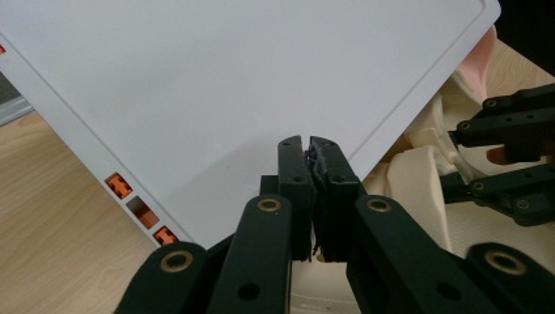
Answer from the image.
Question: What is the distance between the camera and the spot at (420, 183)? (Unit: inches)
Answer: 6.6 inches.

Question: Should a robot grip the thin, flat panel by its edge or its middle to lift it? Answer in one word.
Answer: Edge

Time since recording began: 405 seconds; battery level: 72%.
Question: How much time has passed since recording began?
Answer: 405 seconds

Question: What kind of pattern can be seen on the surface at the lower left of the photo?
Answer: Wood grain

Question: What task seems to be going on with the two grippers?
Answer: Handling cream-coloured items beside a panel

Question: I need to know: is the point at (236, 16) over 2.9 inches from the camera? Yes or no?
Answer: Yes.

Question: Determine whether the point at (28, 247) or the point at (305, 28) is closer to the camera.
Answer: The point at (305, 28).

